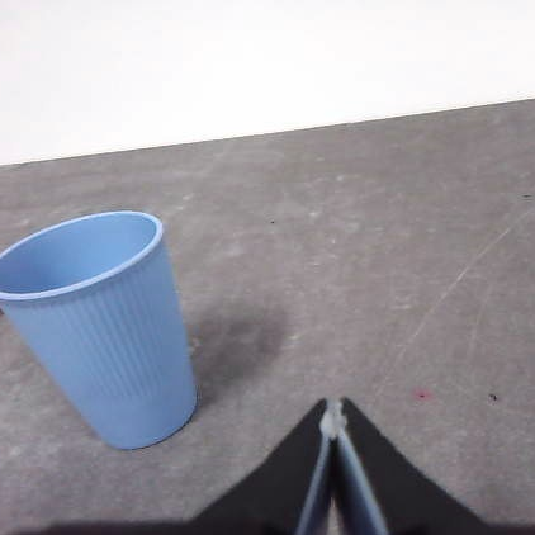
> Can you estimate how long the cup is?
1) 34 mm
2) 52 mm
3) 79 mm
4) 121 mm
4
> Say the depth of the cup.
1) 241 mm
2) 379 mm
1
